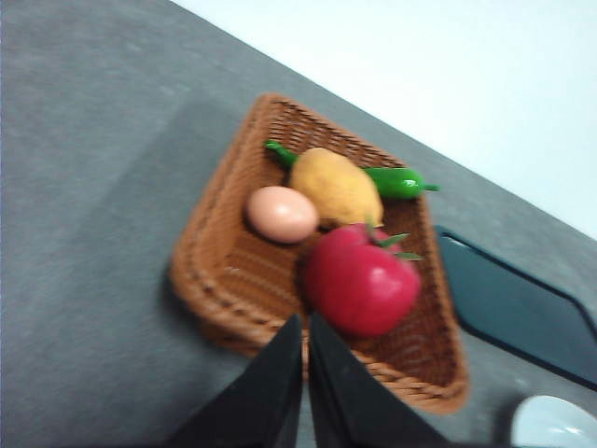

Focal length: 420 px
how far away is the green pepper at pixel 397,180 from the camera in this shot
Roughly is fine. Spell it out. Sixteen inches
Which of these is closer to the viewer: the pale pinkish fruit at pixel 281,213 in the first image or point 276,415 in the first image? Point 276,415 in the first image
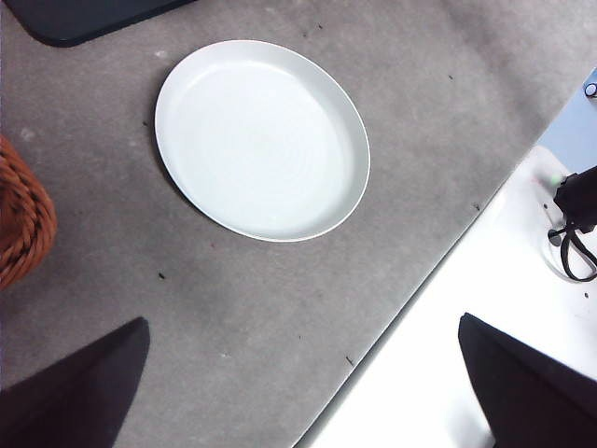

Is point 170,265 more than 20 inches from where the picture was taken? No
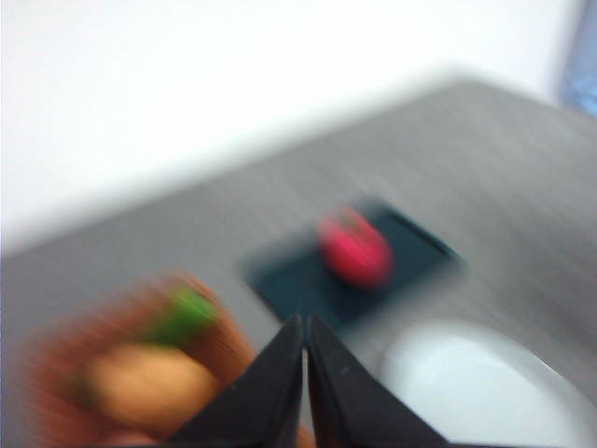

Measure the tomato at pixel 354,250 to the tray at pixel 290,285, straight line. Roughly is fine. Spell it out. Four inches
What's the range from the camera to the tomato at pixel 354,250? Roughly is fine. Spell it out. Twenty-one inches
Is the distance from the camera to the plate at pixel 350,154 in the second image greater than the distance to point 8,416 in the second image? Yes
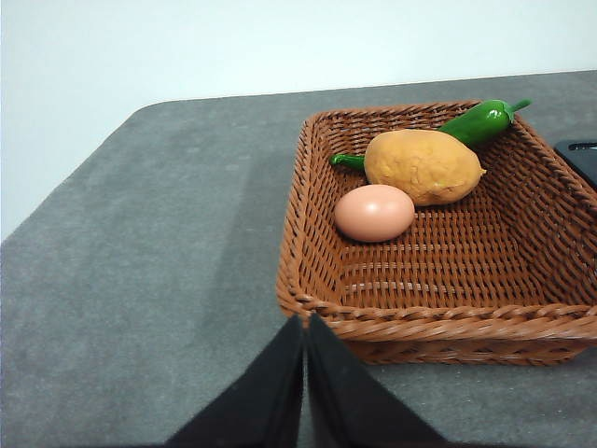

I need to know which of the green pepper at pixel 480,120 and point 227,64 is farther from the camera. Point 227,64
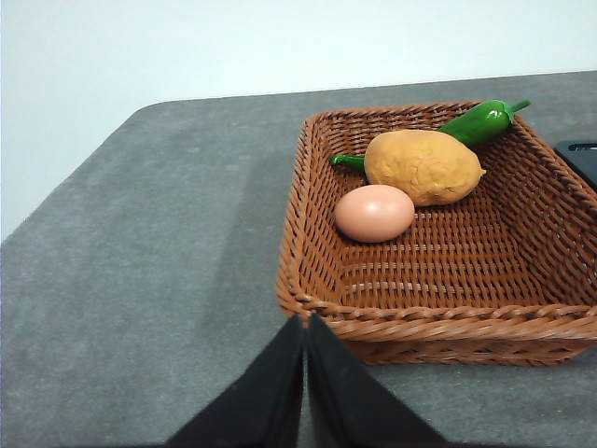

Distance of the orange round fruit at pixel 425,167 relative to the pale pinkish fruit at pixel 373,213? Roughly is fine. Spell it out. Two inches
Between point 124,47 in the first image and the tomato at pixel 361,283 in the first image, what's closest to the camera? The tomato at pixel 361,283 in the first image
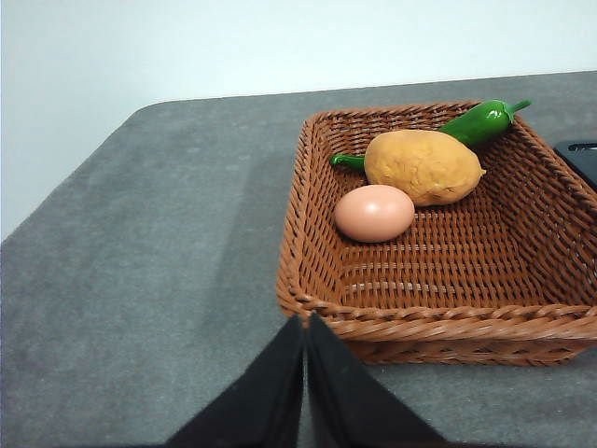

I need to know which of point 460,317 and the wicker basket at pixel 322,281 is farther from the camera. The wicker basket at pixel 322,281
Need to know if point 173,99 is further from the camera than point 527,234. Yes
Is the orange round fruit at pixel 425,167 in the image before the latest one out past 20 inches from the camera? No
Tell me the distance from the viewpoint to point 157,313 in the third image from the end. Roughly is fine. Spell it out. Twelve inches
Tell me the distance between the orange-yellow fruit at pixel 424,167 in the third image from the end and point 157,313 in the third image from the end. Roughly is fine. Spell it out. Nine inches
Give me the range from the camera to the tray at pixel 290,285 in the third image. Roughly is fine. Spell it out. Twenty-two inches
